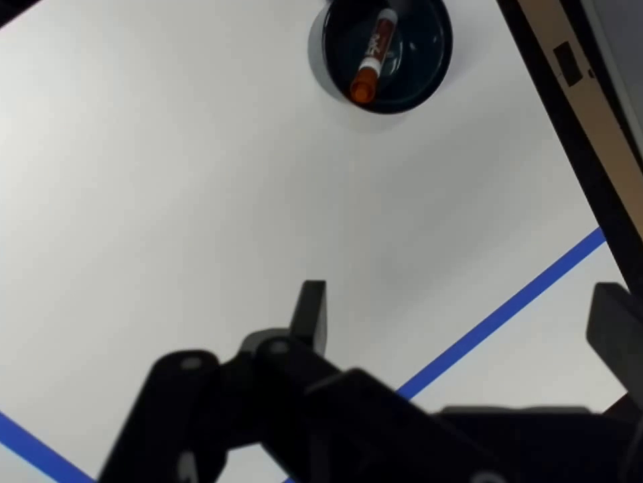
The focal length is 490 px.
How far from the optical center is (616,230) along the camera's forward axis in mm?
1514

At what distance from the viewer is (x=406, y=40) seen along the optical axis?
0.44m

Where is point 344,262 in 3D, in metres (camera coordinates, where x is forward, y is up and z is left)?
(0.513, -0.022, -0.025)

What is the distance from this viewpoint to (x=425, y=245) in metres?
0.53

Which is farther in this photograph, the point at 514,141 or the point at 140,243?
the point at 514,141

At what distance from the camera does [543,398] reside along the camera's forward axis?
24.74 inches

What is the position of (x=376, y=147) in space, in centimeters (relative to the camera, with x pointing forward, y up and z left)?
(48.4, 9.3, -5.4)

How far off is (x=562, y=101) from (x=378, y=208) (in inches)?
43.83

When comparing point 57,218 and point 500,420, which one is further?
point 57,218

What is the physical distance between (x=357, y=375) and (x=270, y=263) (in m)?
0.40

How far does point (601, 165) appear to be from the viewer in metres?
1.43

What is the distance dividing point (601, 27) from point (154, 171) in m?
1.31

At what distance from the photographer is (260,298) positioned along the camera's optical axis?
1.653ft

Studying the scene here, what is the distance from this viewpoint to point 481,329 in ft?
1.89

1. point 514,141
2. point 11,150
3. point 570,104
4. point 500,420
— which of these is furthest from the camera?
point 570,104

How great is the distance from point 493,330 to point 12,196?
0.51m

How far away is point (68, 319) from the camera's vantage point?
47.1cm

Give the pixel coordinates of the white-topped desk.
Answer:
(360, 222)
